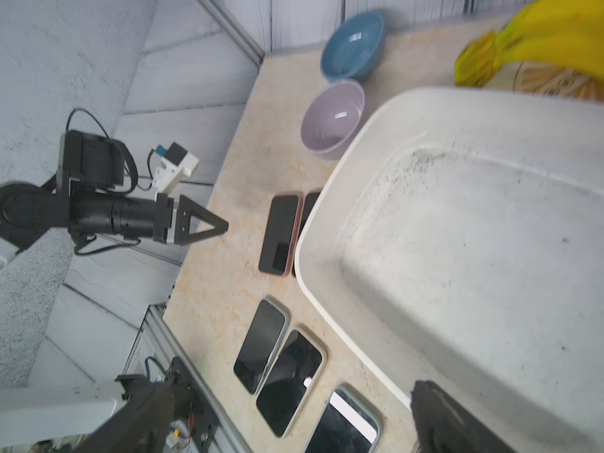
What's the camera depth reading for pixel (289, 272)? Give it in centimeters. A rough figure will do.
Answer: In this image, the depth of pixel (289, 272) is roughly 45 cm.
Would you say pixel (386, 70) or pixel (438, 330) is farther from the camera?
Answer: When pixel (386, 70) and pixel (438, 330) are compared by camera distance, the farther is pixel (386, 70).
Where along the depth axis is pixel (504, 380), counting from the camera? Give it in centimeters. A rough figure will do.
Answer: The range from the camera to pixel (504, 380) is 25 cm.
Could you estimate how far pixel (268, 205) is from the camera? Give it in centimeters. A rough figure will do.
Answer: In this image, the depth of pixel (268, 205) is roughly 53 cm.
